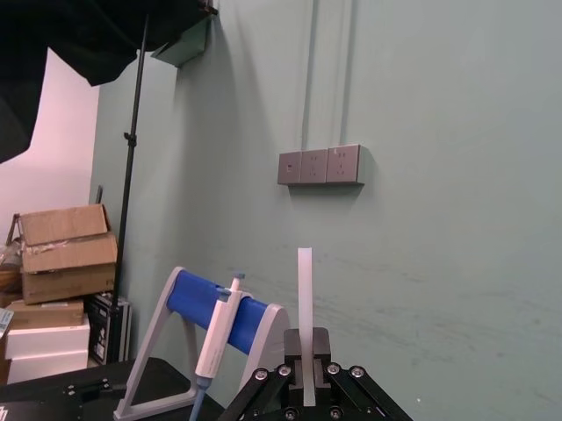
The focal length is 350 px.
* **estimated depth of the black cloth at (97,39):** 108.4 cm
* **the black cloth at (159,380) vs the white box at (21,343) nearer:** The black cloth
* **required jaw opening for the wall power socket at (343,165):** 8.8 cm
